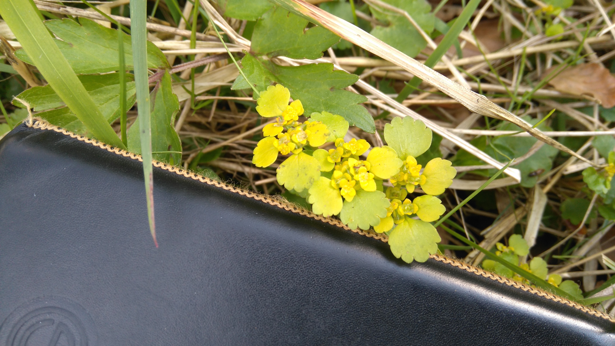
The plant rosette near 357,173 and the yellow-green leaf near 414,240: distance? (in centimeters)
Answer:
approx 2.0 centimetres
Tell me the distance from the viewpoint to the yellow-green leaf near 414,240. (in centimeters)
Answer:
Estimated at 9.8 centimetres.
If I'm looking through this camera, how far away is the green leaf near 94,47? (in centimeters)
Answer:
Roughly 11.1 centimetres from the viewpoint.
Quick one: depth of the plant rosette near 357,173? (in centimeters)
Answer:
About 9.6 centimetres from the camera.
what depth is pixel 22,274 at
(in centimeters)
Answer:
Roughly 9.5 centimetres from the viewpoint.
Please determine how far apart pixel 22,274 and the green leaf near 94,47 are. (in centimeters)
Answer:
Roughly 5.6 centimetres in a straight line.
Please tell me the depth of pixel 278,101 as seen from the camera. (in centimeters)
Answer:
It's about 10.0 centimetres away.
